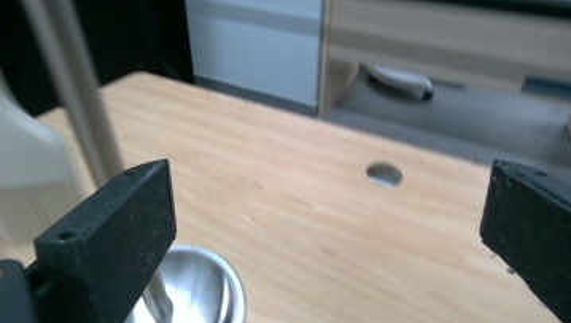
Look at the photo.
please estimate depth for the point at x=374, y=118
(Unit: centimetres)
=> 178.6 centimetres from the camera.
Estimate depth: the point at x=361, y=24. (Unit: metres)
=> The point at x=361, y=24 sits about 1.436 metres away.
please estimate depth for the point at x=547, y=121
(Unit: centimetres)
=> It's 178.0 centimetres away.
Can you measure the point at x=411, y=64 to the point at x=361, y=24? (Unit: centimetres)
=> About 26.9 centimetres, straight-line.
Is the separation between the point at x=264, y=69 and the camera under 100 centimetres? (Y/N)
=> N
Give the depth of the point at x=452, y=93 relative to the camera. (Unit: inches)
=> It's 79.7 inches away.
